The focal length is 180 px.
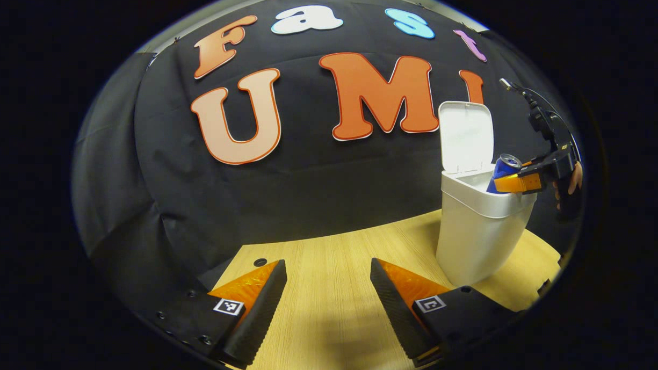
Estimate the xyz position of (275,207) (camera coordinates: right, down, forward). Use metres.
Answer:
(-0.178, 0.084, 0.545)

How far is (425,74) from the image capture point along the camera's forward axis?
0.384 m

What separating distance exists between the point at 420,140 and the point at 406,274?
0.510 metres

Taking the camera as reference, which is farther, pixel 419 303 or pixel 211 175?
pixel 211 175

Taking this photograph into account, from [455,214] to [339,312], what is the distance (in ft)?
1.202

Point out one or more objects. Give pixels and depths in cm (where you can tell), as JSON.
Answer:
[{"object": "blue pop can", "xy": [503, 168]}, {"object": "wooden desk", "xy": [327, 260], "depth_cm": 50.8}, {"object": "white garbage bin", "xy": [480, 233]}]

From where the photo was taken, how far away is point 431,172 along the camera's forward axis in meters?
0.532

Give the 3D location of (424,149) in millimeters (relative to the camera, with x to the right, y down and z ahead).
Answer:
(317, -135, 499)

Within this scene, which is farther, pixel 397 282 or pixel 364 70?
pixel 364 70

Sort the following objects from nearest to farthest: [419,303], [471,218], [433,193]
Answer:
[419,303] < [471,218] < [433,193]

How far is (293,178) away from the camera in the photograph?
0.507 metres

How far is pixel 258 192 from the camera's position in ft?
1.697

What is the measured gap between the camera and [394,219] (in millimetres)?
597

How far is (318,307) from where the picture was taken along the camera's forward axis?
0.325 metres

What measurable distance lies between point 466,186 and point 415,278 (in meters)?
0.248

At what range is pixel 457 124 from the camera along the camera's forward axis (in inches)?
12.37

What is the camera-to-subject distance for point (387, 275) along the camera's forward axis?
4.24 inches

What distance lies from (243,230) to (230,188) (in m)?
0.193
